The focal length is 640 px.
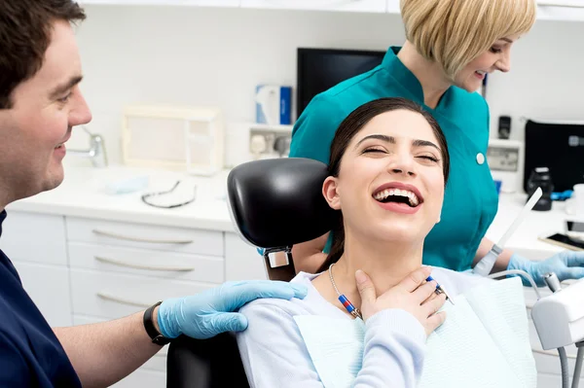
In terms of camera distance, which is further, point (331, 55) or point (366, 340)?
point (331, 55)

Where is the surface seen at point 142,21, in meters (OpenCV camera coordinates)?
(-0.66, -0.76, 2.84)

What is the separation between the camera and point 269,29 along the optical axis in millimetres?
2734

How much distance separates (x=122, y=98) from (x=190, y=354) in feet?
6.80

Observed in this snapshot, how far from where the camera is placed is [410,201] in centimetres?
122

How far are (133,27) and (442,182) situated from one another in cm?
202

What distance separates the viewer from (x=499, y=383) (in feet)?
3.72

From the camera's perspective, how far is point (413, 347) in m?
1.02

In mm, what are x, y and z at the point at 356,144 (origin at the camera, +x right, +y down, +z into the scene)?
(128, -98, 1275)

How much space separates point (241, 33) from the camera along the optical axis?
9.06 ft

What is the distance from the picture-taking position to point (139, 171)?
285 cm

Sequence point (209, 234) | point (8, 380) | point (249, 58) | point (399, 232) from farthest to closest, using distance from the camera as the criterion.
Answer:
1. point (249, 58)
2. point (209, 234)
3. point (399, 232)
4. point (8, 380)

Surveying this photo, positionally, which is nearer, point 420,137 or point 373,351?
point 373,351

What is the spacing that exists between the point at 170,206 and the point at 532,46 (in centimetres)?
154

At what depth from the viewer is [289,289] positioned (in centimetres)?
118

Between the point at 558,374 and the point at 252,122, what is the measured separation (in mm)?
1568

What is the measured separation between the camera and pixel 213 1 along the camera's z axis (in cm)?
237

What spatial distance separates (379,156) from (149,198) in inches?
56.5

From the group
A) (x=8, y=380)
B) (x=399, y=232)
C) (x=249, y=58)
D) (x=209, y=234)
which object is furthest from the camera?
(x=249, y=58)

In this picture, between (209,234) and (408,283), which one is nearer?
(408,283)

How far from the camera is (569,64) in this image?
2535 millimetres

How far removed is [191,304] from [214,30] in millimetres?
1812

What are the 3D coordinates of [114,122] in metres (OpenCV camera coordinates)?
(-0.82, -0.33, 2.98)
